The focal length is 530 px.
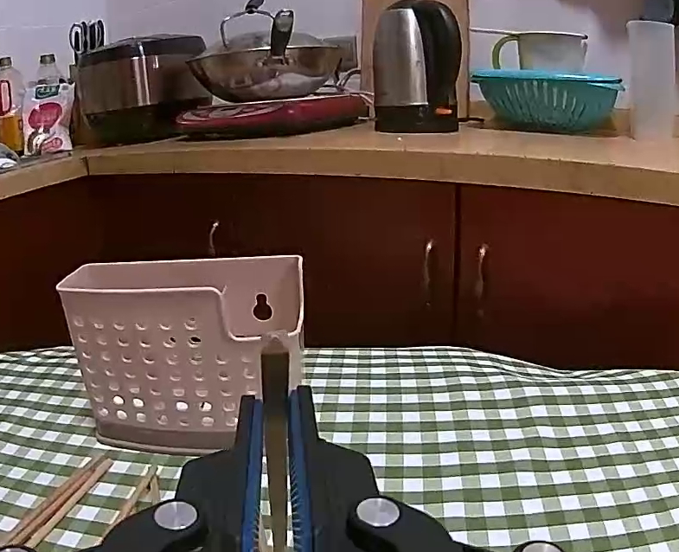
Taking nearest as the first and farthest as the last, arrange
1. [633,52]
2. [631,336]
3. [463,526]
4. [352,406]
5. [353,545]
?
[353,545], [463,526], [352,406], [631,336], [633,52]

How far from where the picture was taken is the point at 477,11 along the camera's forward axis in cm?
107.5

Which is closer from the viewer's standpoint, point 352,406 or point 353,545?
point 353,545

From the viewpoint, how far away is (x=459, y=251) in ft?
2.27

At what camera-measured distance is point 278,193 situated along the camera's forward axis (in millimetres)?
788

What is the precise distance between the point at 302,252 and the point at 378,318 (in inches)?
5.99

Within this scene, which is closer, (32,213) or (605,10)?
(32,213)

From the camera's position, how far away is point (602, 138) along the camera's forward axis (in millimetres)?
806

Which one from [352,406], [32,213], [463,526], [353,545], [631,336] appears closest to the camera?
[353,545]

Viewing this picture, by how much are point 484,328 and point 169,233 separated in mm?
566

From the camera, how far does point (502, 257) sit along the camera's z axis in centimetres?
66.6

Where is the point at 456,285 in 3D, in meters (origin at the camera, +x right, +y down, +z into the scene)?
(0.159, 0.012, 0.710)

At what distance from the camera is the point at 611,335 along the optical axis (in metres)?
0.63

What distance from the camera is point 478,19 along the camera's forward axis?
1.08 m

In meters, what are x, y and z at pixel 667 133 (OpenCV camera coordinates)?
(0.589, -0.247, 0.788)

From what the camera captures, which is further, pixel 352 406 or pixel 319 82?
pixel 319 82

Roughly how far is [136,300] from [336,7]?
3.640 ft

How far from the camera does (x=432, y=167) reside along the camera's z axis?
65.5 centimetres

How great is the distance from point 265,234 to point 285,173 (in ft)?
0.37

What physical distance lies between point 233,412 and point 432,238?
0.40m

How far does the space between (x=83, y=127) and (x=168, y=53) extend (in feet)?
1.19

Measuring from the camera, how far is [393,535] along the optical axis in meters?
0.07

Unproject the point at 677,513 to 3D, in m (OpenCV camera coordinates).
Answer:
(0.255, 0.170, 0.304)
